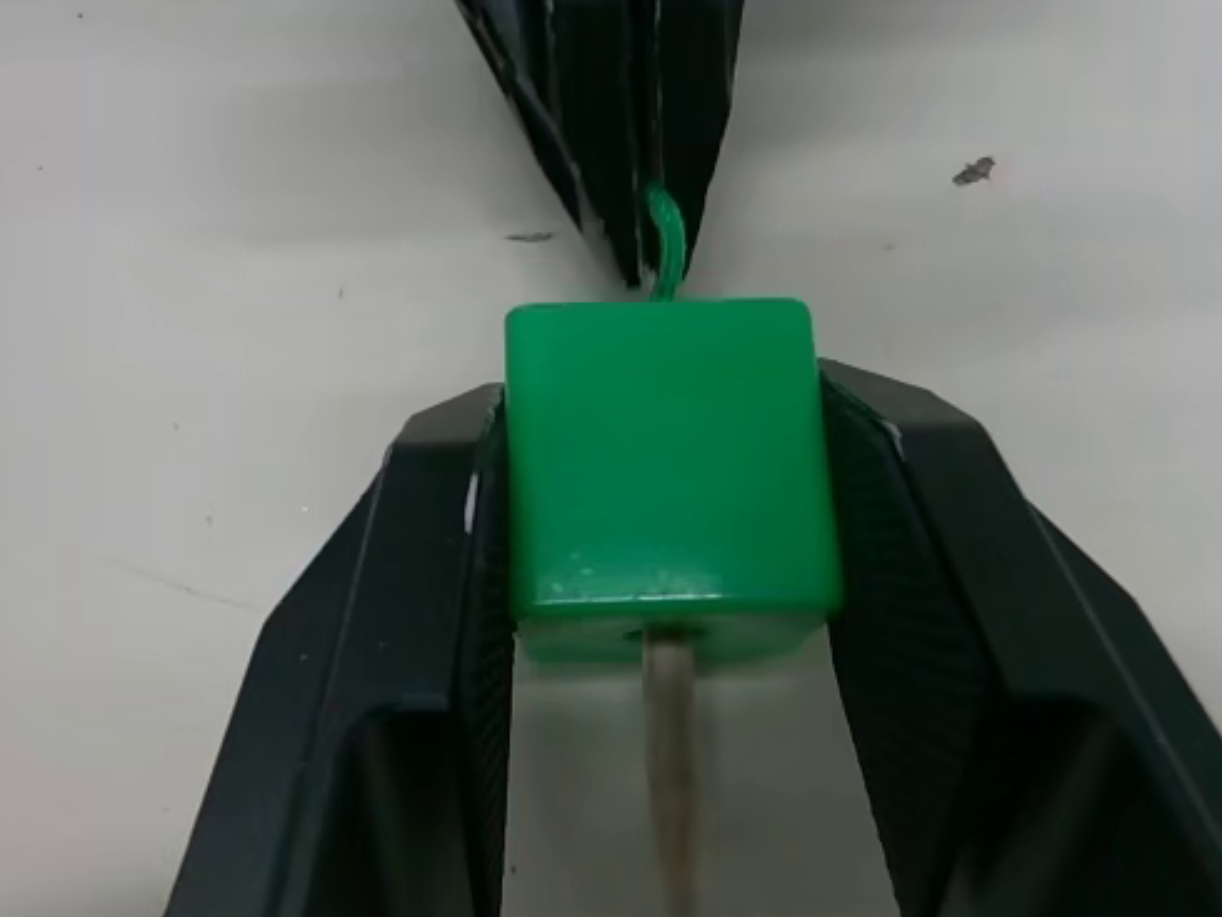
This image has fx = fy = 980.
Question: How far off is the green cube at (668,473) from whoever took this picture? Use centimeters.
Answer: approximately 8.3 centimeters

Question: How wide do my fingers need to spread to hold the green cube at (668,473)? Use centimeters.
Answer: approximately 2.7 centimeters

